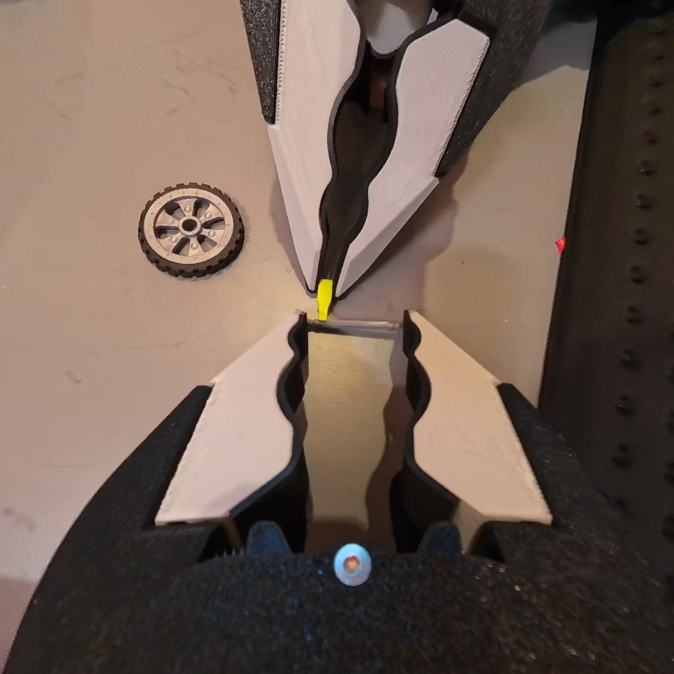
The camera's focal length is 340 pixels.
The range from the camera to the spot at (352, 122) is 19.0 centimetres.
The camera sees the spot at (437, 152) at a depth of 12.0 centimetres.
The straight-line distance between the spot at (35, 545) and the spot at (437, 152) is 20.5 centimetres.
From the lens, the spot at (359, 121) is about 19.0 centimetres away.
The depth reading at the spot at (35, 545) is 12.9 centimetres.
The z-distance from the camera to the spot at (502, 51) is 10.6 centimetres.
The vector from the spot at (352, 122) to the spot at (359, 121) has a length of 0.5 centimetres.
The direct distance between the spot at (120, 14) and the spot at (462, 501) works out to 28.3 centimetres.
